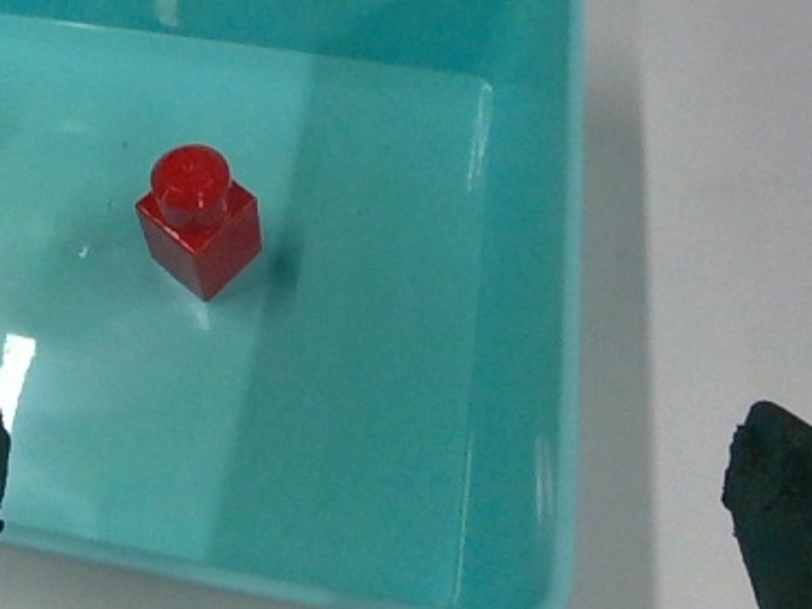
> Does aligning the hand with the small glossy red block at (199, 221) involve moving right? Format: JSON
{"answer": false}
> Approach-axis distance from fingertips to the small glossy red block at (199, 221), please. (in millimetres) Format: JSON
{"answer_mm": 170}
